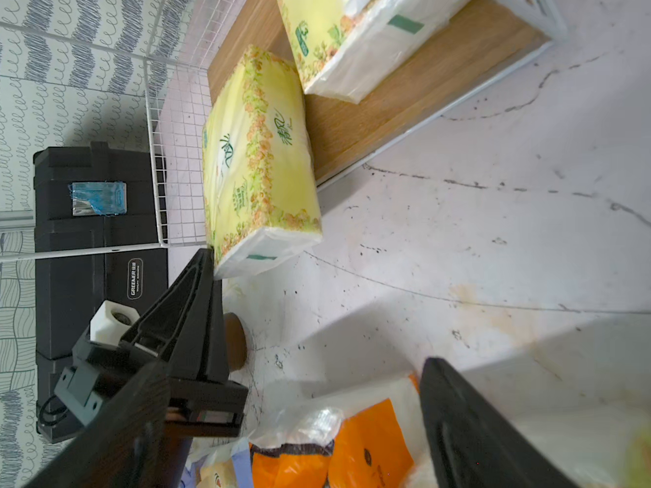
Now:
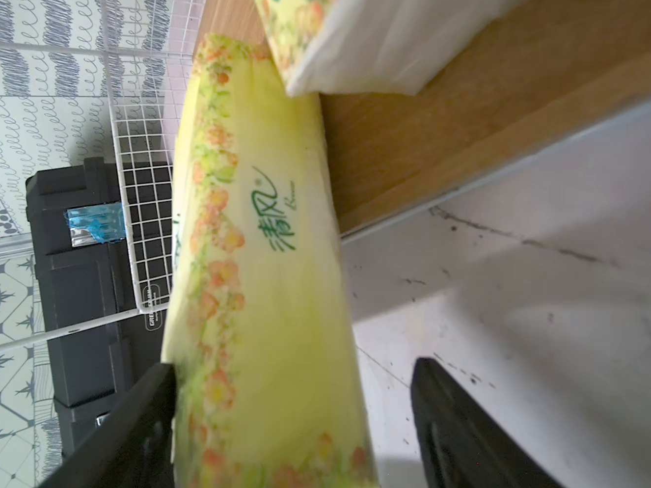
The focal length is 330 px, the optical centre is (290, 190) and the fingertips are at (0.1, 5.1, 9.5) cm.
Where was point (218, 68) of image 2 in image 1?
[256, 62]
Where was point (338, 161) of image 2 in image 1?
[316, 138]
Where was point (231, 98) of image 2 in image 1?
[263, 77]
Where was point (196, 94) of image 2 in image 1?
[243, 73]
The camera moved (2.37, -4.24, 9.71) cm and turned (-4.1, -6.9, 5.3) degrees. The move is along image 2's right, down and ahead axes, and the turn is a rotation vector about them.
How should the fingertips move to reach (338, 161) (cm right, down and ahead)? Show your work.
In image 1: (316, 138)
Lens distortion: small, but non-square pixels can throw off triangulation
Depth ≈ 13.1 cm
Right of the camera = (x − centre x) × depth ÷ focal length = (338 − 290) × 13.1 ÷ 330 = 1.9 cm
Down from the camera = (y − centre y) × depth ÷ focal length = (161 − 190) × 13.1 ÷ 330 = -1.2 cm
From the fingertips = (right, down, depth) − fingertips = (1.9, -1.2, 13.1) − (0.1, 5.1, 9.5) = (1.8, -6.3, 3.6) cm
Between the fingers? no
